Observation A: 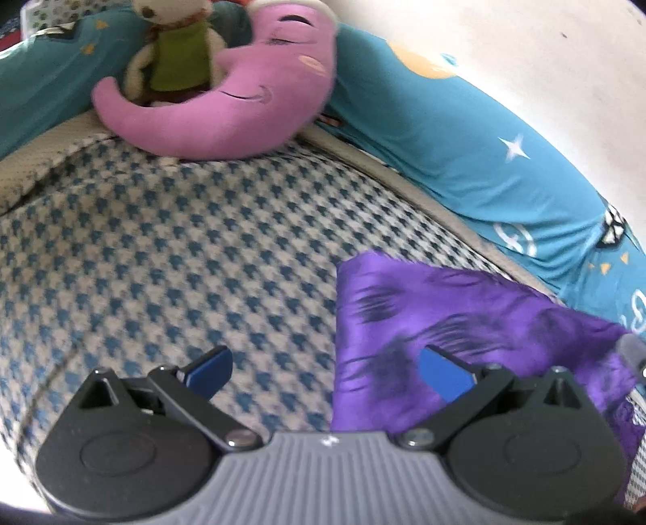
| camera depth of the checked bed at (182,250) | 0.242 metres. |
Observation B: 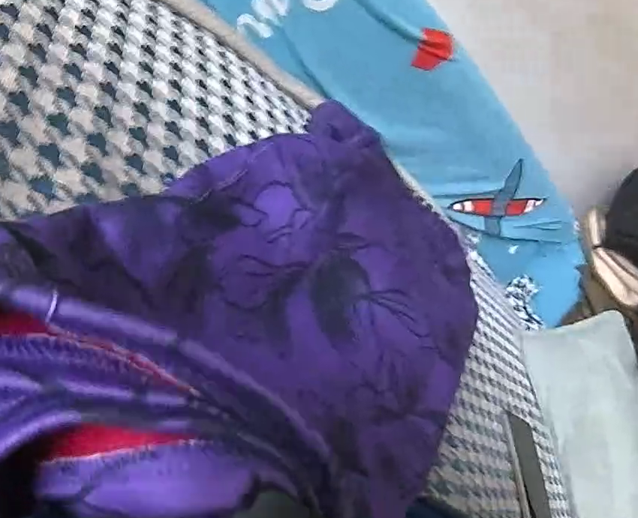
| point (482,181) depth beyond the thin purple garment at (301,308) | 0.466 metres. |
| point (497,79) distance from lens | 0.755 metres. |
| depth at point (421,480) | 0.332 metres. |
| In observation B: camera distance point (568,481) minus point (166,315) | 0.445 metres. |
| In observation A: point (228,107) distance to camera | 0.261 metres. |
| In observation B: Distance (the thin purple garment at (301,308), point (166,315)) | 0.100 metres. |
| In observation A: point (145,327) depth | 0.195 metres. |
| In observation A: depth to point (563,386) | 0.074 metres. |
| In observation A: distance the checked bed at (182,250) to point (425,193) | 0.316 metres. |
